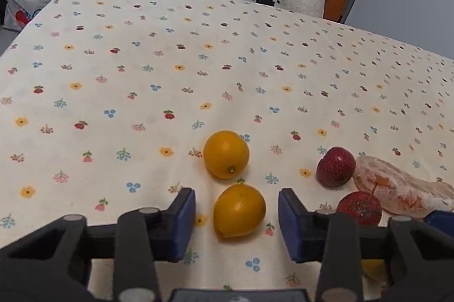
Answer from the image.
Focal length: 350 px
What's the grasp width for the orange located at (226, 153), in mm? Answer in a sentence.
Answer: I'd estimate 24mm.
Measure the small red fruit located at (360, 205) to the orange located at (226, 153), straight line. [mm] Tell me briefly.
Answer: Just about 79mm.
